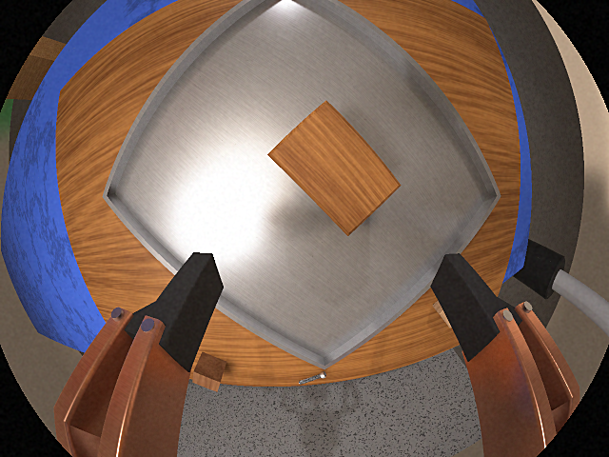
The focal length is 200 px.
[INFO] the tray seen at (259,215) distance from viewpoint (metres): 0.12
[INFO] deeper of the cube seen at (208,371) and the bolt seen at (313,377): bolt
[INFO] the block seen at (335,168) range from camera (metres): 0.07
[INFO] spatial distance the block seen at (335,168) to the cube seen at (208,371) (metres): 0.20
